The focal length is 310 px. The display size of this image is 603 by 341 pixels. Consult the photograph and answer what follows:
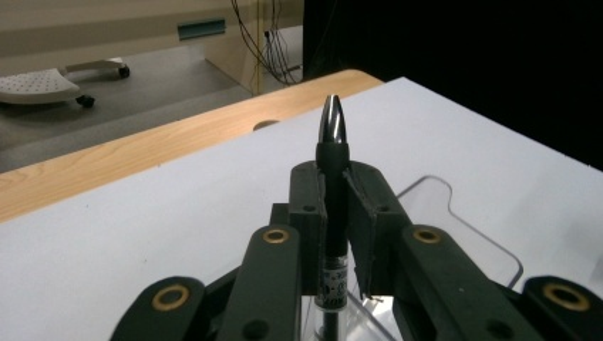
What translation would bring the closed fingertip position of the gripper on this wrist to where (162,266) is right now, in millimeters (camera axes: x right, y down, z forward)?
(-110, 63, 110)

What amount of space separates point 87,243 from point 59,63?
115.6 centimetres

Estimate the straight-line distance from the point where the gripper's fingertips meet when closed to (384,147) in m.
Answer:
0.263

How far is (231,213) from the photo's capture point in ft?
0.865

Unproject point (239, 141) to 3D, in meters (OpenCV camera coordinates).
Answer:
(-0.067, -0.031, 0.339)

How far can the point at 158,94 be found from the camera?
5.136 feet

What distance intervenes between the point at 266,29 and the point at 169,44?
0.466m

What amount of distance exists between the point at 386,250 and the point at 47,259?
9.90 inches

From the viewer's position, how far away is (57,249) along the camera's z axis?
0.737ft

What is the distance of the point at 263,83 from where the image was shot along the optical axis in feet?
5.392

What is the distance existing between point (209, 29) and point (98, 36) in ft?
1.382

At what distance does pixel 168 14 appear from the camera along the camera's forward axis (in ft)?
3.884

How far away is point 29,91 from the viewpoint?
4.203ft

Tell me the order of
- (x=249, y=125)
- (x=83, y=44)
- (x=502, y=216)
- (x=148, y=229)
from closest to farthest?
1. (x=148, y=229)
2. (x=502, y=216)
3. (x=249, y=125)
4. (x=83, y=44)

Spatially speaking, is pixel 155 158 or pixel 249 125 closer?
pixel 155 158

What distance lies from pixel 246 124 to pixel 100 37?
1.034 metres

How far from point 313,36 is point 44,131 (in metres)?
1.200

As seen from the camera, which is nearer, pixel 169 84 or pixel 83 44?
pixel 83 44

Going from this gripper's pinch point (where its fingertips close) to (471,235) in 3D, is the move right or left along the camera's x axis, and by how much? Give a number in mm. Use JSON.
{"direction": "right", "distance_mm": 140}

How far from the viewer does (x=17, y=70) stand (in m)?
1.009

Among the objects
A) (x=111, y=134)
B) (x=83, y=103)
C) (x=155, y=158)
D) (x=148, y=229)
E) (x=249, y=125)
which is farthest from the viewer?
(x=83, y=103)

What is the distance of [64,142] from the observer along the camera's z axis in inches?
48.49

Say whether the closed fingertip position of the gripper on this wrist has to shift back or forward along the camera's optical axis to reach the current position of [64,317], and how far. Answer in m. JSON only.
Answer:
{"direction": "forward", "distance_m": 0.079}

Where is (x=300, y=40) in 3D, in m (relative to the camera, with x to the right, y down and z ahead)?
(0.004, -0.793, 1.880)

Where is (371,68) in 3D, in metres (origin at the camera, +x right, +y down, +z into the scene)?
(0.280, -0.395, 1.199)

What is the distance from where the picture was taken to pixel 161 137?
1.195ft
